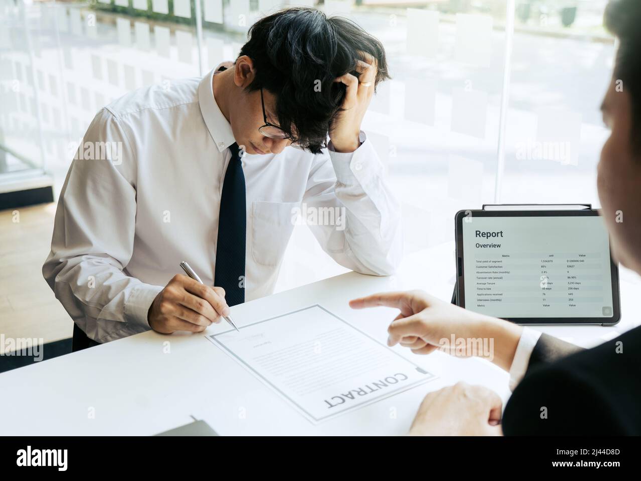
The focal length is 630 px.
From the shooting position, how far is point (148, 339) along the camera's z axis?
4.02 ft

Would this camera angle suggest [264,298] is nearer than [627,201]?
No

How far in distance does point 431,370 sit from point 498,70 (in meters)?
1.13

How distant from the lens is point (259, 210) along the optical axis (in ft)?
5.46

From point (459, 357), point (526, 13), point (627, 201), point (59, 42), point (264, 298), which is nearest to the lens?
point (627, 201)

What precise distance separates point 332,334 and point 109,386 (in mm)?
424

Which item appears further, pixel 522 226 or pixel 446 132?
pixel 446 132

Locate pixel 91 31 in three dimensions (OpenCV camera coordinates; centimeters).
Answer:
(-148, -134, 408)

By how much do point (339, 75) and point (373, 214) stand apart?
0.37 m

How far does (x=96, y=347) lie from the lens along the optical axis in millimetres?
1194

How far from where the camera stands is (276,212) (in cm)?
167

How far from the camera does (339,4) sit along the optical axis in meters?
2.54

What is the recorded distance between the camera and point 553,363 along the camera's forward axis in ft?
1.88

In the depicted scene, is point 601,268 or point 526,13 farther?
point 526,13

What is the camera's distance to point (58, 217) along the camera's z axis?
1.47 meters

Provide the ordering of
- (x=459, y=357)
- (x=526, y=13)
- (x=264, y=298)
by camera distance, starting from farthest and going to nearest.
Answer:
(x=526, y=13)
(x=264, y=298)
(x=459, y=357)

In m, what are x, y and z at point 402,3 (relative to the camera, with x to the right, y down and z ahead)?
(0.29, -0.83, 2.23)

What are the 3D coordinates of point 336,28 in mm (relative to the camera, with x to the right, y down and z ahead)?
(35, -466, 1395)

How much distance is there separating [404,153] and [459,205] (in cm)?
38

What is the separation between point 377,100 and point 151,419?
5.65ft

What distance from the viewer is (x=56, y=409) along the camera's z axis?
3.32 feet

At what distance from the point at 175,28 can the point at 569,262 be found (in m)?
2.73

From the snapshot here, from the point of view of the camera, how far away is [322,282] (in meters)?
1.49
